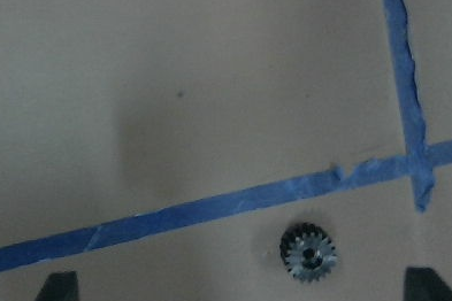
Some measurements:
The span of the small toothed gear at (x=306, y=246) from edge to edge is 21mm.
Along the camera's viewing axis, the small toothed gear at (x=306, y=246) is 219mm out.
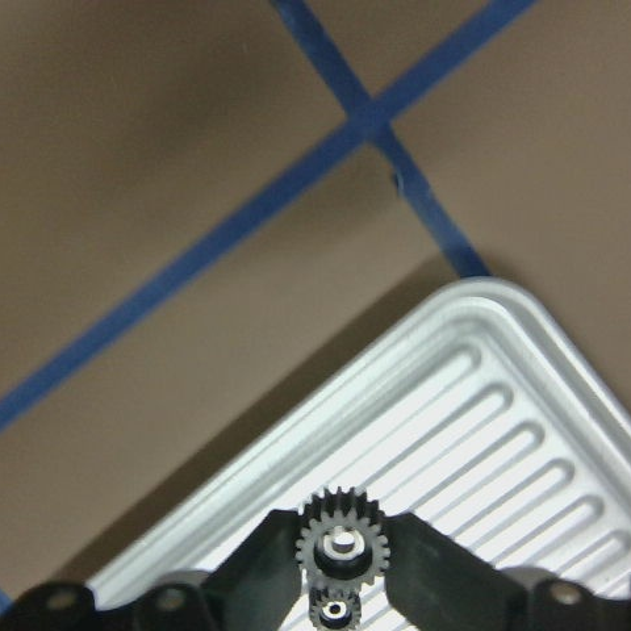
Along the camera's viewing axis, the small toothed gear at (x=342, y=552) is 144mm out.
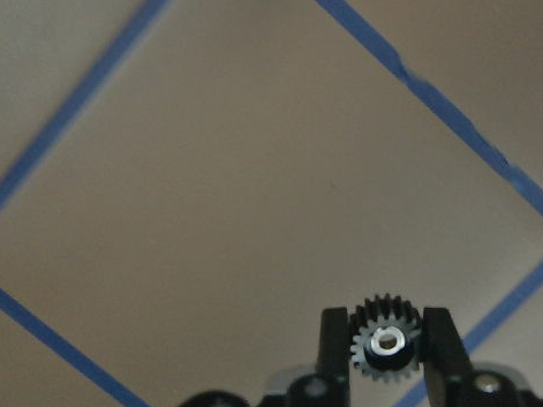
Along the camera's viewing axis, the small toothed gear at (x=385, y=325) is 145mm out.
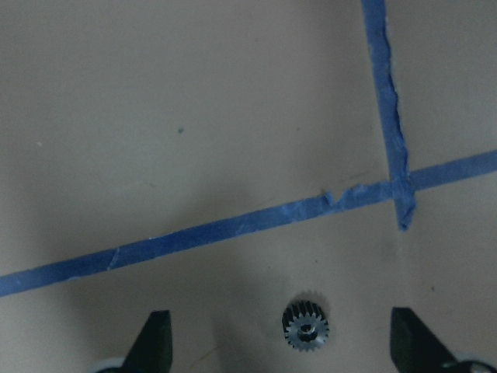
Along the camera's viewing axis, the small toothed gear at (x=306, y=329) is 176mm out.
